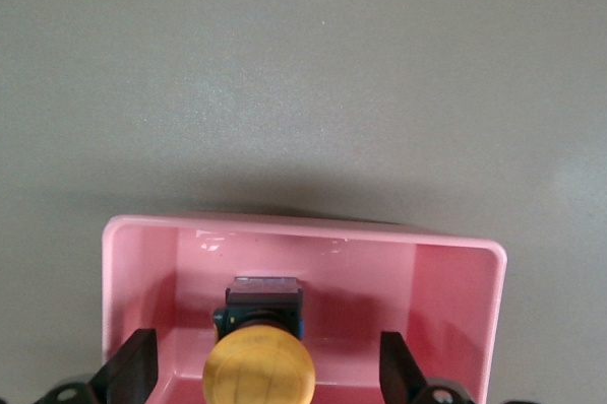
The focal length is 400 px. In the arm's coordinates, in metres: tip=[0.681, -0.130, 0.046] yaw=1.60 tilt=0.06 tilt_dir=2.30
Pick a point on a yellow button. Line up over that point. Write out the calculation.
Yellow button: pixel (260, 376)
Where the gripper would land: (272, 342)
Gap right in the image ~ -0.004 m
Gap up in the image ~ 0.003 m
Image right, in the arm's axes = (cos(yaw), sin(yaw)) = (cos(1.60), sin(1.60)) = (-0.029, 1.000)
Image up, in the arm's axes = (-sin(yaw), cos(yaw)) = (-1.000, -0.029)
Move = gap right * image right + gap up * image up = -0.004 * (-0.029, 1.000) + 0.003 * (-1.000, -0.029) = (-0.003, -0.004) m
Goal = tip + move = (0.681, -0.130) + (-0.003, -0.004) = (0.678, -0.134) m
Length of the move = sqrt((-0.003)**2 + (-0.004)**2) = 0.005 m
Lined up before moving (within 0.02 m)? 0.005 < 0.02, so yes
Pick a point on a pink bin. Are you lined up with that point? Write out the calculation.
Pink bin: pixel (305, 230)
Where the gripper would land: (272, 342)
Gap right in the image ~ 0.012 m
Gap up in the image ~ 0.050 m
Image right, in the arm's axes = (cos(yaw), sin(yaw)) = (cos(1.60), sin(1.60)) = (-0.029, 1.000)
Image up, in the arm's axes = (-sin(yaw), cos(yaw)) = (-1.000, -0.029)
Move = gap right * image right + gap up * image up = 0.012 * (-0.029, 1.000) + 0.050 * (-1.000, -0.029) = (-0.050, 0.011) m
Goal = tip + move = (0.681, -0.130) + (-0.050, 0.011) = (0.631, -0.119) m
Length of the move = sqrt((-0.050)**2 + 0.011**2) = 0.051 m
Lined up (within 0.02 m)? 0.051 >= 0.02, so no
